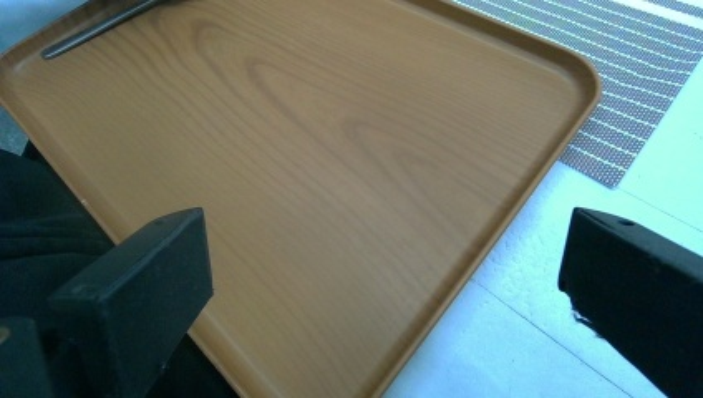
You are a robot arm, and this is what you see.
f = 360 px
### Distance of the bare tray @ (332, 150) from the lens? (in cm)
22.1 cm.

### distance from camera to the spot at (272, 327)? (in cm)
17.3 cm.

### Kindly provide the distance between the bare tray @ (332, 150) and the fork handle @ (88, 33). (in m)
0.252 m.

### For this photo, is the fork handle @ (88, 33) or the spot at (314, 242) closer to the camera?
The spot at (314, 242).

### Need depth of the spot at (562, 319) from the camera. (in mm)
166 mm.

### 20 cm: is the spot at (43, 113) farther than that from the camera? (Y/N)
Y.

